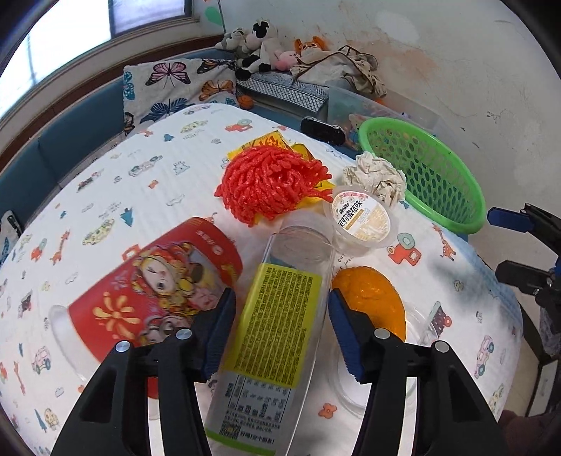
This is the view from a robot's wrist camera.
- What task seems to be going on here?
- Picking up a bottle from a cluttered table
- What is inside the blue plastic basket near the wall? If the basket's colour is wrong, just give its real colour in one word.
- Green
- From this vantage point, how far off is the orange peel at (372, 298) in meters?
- ~0.132 m
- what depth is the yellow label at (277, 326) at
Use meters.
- ~0.097 m
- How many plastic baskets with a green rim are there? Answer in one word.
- One
